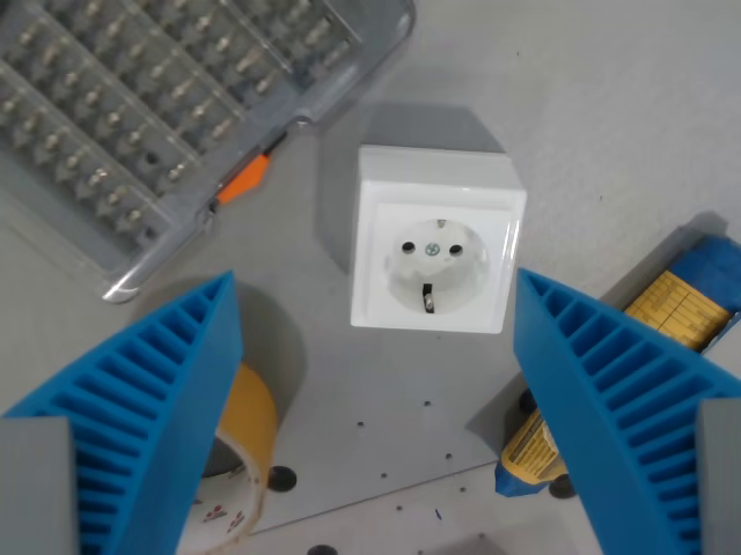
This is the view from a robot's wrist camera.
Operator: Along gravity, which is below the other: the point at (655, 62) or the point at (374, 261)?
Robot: The point at (655, 62)
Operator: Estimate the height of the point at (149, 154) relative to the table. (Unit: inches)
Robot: 0.6 in
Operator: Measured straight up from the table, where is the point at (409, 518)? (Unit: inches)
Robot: 0.0 in
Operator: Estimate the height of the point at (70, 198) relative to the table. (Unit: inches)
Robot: 0.6 in
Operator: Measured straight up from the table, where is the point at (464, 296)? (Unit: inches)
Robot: 1.8 in
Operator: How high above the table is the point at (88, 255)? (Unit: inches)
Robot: 0.7 in
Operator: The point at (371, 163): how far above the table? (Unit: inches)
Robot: 0.9 in
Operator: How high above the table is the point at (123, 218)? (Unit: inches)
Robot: 0.6 in
